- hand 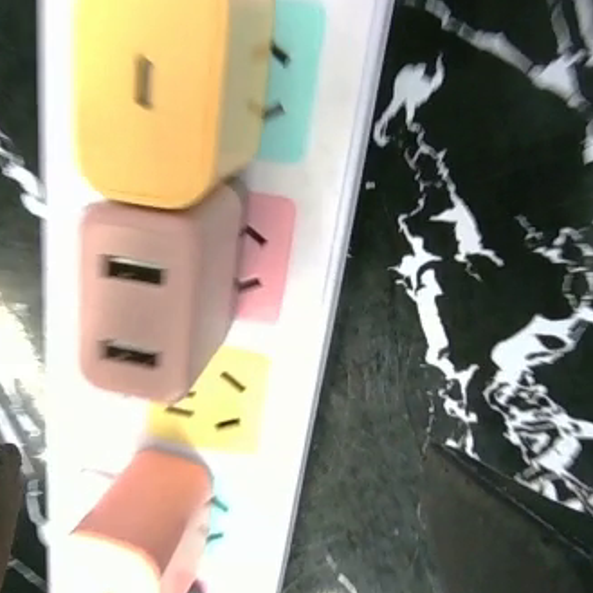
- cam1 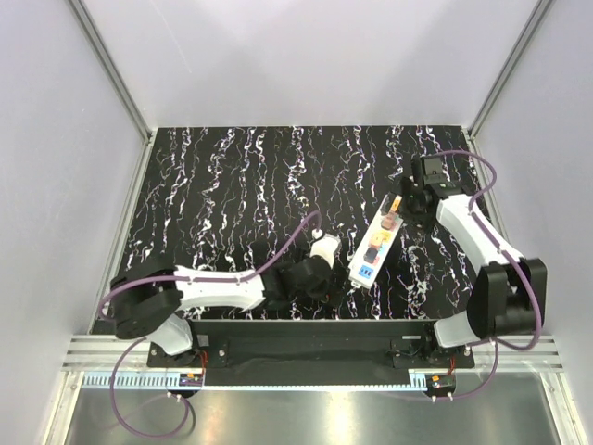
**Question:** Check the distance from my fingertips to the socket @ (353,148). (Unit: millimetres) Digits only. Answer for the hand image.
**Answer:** 78

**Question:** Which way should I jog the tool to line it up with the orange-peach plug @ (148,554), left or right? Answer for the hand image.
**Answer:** left

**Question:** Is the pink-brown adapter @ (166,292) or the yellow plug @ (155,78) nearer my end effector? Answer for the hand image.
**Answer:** pink-brown adapter

